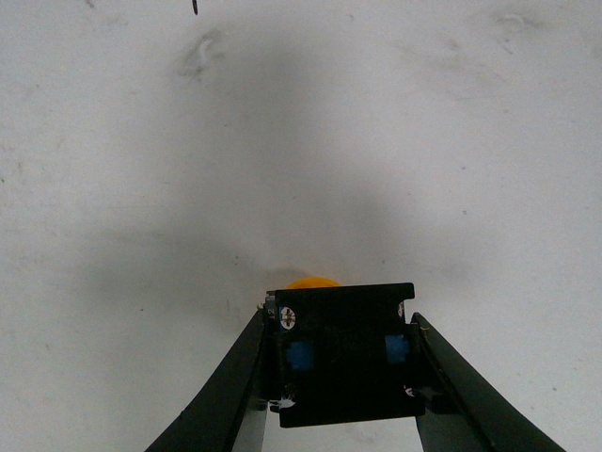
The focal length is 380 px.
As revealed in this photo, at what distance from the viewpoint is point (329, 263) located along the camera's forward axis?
172 mm

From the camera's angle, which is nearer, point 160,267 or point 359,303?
point 359,303

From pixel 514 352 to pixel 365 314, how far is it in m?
0.12

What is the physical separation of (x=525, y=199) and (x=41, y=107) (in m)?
0.24

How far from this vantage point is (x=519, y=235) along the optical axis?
0.18 metres

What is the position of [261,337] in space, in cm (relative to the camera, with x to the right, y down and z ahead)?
(-0.9, 2.4, 8.4)

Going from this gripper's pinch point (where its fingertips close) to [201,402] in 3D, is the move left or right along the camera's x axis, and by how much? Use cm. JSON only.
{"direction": "left", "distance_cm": 2.7}

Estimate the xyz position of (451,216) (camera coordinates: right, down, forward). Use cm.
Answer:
(7.3, -0.8, 18.2)

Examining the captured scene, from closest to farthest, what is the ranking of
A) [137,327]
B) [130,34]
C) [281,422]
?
[281,422] → [137,327] → [130,34]

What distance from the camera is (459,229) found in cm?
18.1

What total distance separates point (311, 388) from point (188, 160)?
12.7 cm

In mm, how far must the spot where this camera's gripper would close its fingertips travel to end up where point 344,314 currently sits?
12

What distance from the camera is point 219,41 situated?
0.19 m

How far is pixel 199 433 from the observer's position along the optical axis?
6.0cm

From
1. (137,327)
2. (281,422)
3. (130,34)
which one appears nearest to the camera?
(281,422)

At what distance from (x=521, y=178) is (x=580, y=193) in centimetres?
3.2

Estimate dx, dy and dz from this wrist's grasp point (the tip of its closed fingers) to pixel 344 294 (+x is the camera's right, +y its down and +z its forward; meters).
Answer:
(0.002, -0.006, -0.011)

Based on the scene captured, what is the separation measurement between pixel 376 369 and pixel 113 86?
0.579ft

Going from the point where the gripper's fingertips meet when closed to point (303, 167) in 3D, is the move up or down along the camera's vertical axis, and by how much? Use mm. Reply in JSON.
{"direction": "up", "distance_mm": 52}

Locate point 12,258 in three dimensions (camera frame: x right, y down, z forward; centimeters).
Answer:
(-12.5, 1.2, 16.1)

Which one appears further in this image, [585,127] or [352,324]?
[585,127]

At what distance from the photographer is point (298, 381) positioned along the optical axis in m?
0.09

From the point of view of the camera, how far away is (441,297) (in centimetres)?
17.3

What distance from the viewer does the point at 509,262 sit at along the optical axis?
18.0cm

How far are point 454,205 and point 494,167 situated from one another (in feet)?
0.10

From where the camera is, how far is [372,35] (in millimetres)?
200

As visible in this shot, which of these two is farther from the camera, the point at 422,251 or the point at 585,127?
the point at 585,127
